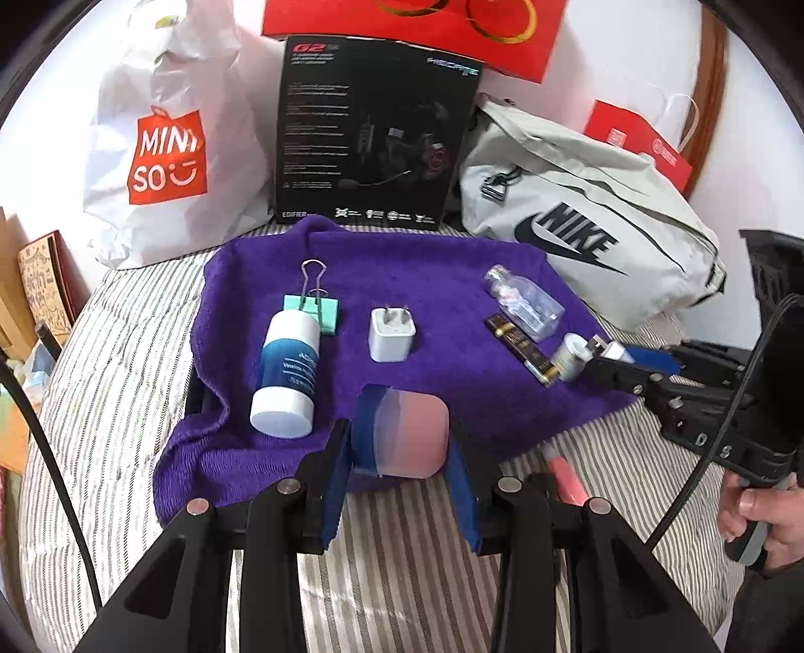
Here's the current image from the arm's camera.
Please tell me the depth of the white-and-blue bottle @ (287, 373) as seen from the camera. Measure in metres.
Roughly 0.162 metres from the viewpoint.

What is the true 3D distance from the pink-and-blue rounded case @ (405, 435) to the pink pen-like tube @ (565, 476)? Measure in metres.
Best guess: 0.141 metres.

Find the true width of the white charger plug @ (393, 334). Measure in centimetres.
Close to 3.1 centimetres.

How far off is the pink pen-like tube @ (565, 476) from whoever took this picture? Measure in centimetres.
The camera is 17.4 centimetres from the pink pen-like tube @ (565, 476).

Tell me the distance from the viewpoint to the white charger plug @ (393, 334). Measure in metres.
Maybe 0.203 metres.

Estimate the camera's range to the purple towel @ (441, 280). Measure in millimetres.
About 302 millimetres from the camera.

